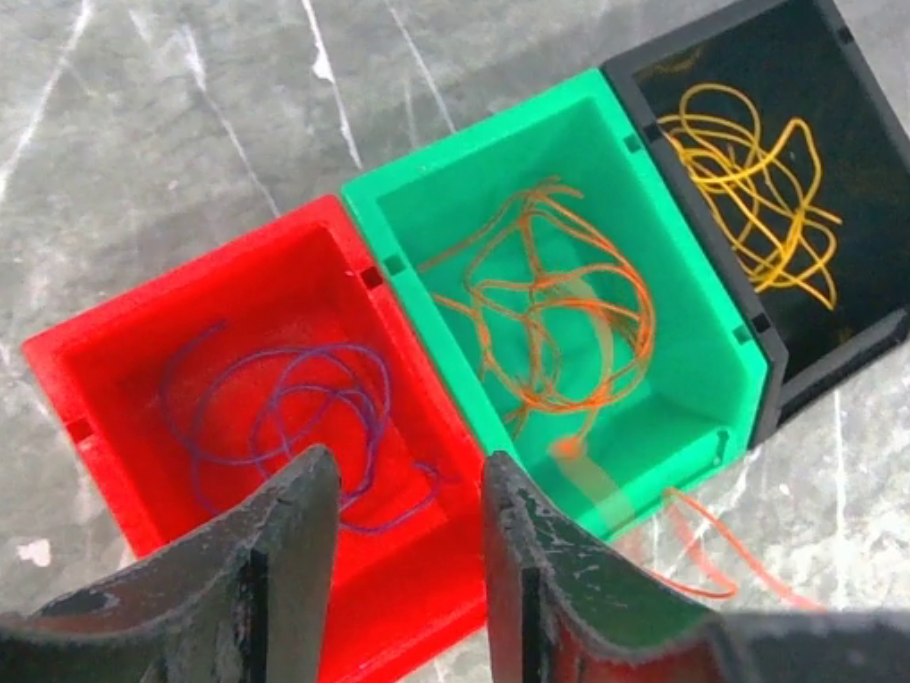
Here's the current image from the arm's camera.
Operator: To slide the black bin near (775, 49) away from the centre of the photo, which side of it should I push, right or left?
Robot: left
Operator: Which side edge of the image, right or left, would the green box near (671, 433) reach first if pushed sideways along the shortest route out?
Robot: right
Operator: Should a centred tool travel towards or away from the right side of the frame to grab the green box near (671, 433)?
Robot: towards
